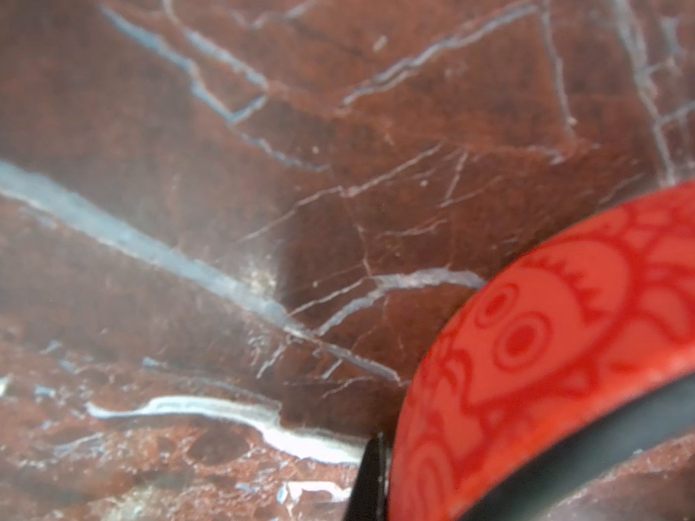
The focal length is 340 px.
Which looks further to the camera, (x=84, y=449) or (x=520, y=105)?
(x=84, y=449)

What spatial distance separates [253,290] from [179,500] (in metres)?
0.076

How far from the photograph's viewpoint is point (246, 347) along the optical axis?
0.272ft

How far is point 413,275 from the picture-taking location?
0.071m

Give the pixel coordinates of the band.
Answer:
[592, 331]

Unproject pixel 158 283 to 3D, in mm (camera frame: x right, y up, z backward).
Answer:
(-39, -5, -77)

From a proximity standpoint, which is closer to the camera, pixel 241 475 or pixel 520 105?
pixel 520 105

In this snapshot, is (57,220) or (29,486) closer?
(57,220)

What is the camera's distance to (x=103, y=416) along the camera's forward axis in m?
0.095

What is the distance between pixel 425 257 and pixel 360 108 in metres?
0.030

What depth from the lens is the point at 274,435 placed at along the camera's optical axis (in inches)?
3.74

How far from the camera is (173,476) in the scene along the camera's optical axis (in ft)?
0.343

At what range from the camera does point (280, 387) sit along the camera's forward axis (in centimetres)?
8.7

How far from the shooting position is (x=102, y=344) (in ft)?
0.280

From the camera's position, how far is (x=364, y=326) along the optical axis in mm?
78

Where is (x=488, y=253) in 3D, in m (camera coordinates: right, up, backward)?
(0.030, 0.001, -0.068)

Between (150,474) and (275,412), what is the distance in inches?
1.73

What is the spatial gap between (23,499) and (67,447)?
0.095ft
